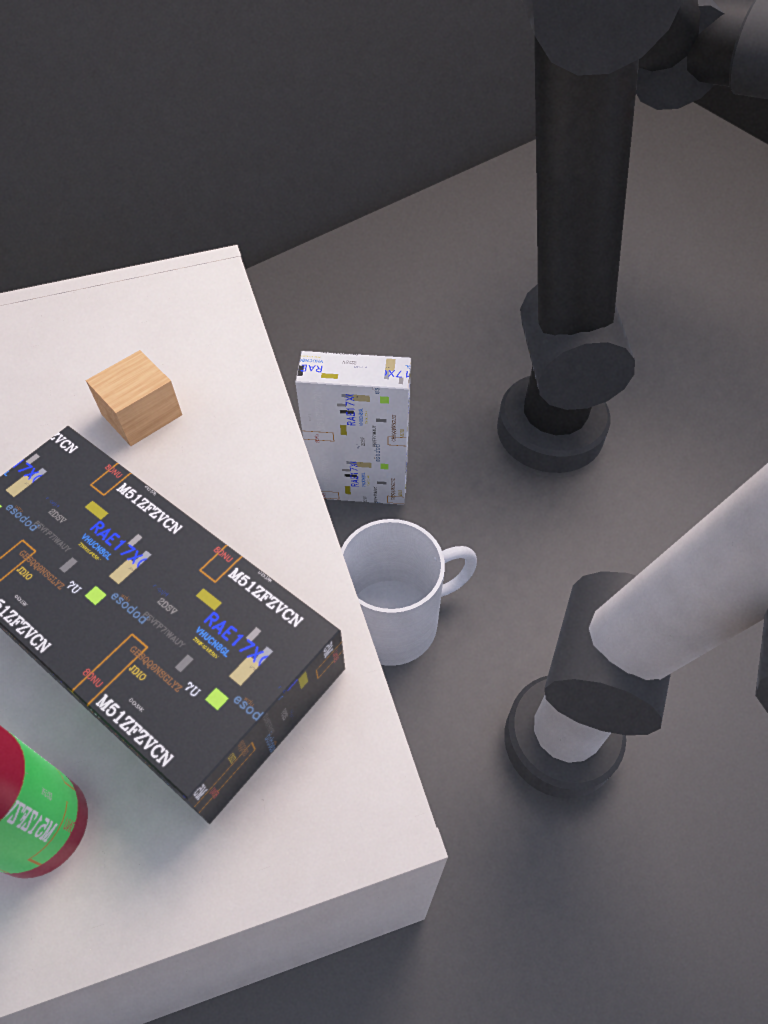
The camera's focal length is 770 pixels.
Question: Depth of the block @ (x=135, y=397) from the viewer, in centimeters? No need to be exact.
Answer: 46 cm.

Question: I need to know: is the mug @ (x=401, y=580) over 97 cm from the camera? (Y/N)
Answer: N.

Question: distance pixel (x=202, y=849) and the mug @ (x=401, y=580)
Report lengths in centimeters. No need to be exact.
Answer: 38 cm.

Question: Of the box @ (x=356, y=424) and pixel (x=66, y=902), which has the smaller depth?
Answer: Pixel (x=66, y=902).

Question: What's the z-distance of pixel (x=191, y=989) from the camera, in centimeters? No need to be exact.
Answer: 45 cm.

Question: Report the depth value at pixel (x=93, y=793). Report lengths in centimeters. No need to be exact.
Answer: 37 cm.

Question: Pixel (x=522, y=842) or pixel (x=113, y=36): which one is farther away from the camera?
Answer: Pixel (x=113, y=36).

Question: Do you think pixel (x=202, y=849) or pixel (x=427, y=655) is closer to the camera?
Answer: Pixel (x=202, y=849).

